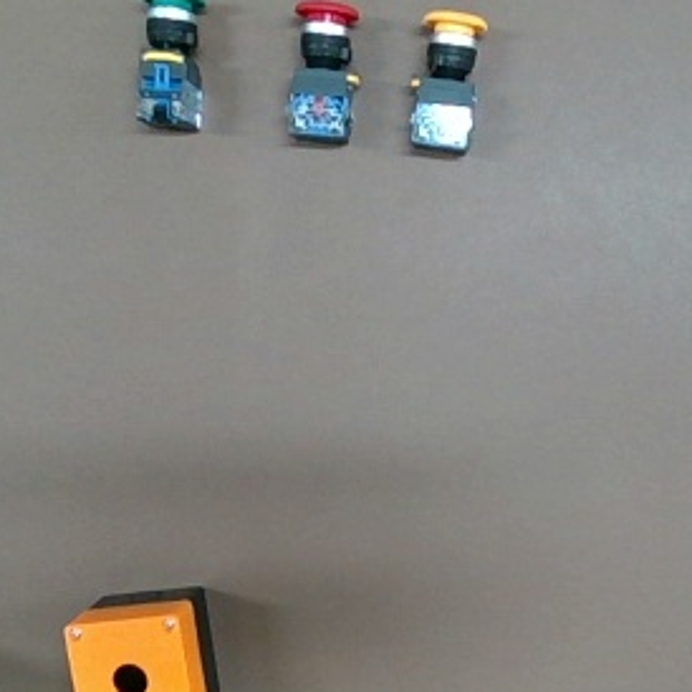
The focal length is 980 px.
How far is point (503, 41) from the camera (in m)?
0.598
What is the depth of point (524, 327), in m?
0.622
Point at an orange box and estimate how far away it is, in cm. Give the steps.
Position in the image: (140, 647)
Opposite edges: (71, 678), (213, 656)
Size in the image = sqrt((213 - 71)**2 + (678 - 656)**2) = 144 px
Real size ~ 8.7 cm
Depth = focal length * real size / size in the image = 980 * 8.7 / 144 = 59.2 cm
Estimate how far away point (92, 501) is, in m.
0.646
